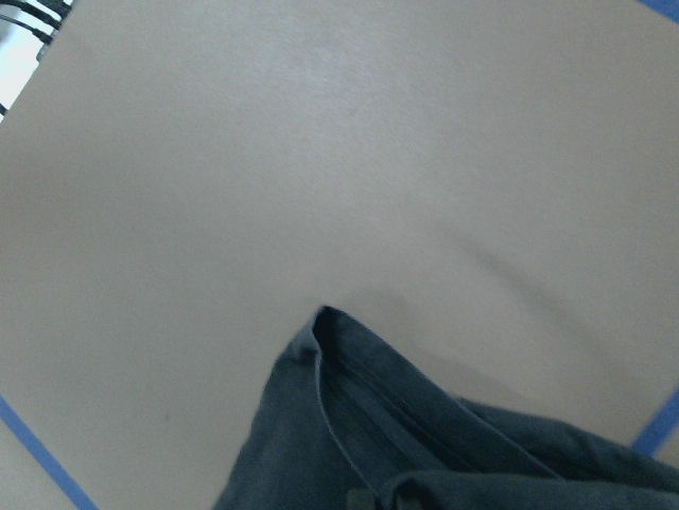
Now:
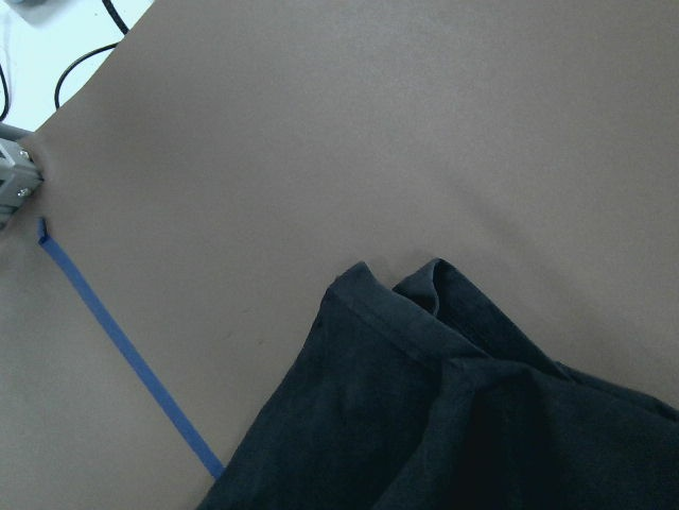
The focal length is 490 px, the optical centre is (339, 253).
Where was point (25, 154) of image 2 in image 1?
out of view
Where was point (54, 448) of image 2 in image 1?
out of view
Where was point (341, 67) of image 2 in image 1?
[155, 73]
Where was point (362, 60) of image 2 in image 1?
[172, 64]
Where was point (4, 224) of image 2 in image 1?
out of view
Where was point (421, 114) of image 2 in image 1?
[228, 103]
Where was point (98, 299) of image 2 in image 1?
out of view
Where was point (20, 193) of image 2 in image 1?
out of view
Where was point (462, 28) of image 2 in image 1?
[252, 22]
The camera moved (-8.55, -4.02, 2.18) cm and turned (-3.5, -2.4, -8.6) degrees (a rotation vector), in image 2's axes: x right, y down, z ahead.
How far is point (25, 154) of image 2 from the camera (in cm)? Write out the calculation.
Match in image 1: out of view, so can't triangulate
Estimated depth ≈ 33.5 cm
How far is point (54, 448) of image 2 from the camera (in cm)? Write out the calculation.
Match in image 1: out of view, so can't triangulate
Estimated depth ≈ 33.0 cm
